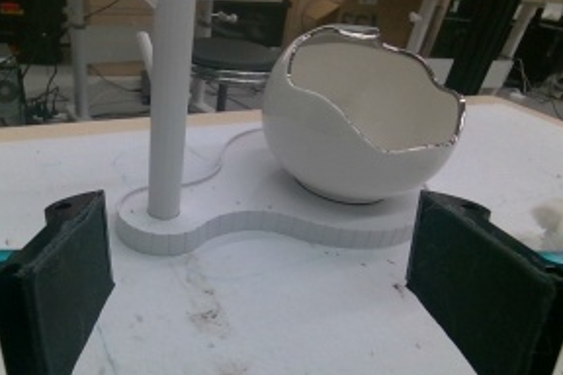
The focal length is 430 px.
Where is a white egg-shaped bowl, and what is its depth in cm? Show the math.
Pixel: (339, 149)
Endpoints: (275, 64), (436, 171)
Span in pixels = √((436 - 275)² + (171 - 64)²) = 193 px
True span ≈ 12.6 cm
Depth = focal length · true span / span in pixels = 430 · 12.6 / 193 = 28.1 cm
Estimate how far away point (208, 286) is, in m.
0.24
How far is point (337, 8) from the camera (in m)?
2.46
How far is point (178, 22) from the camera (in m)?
0.20
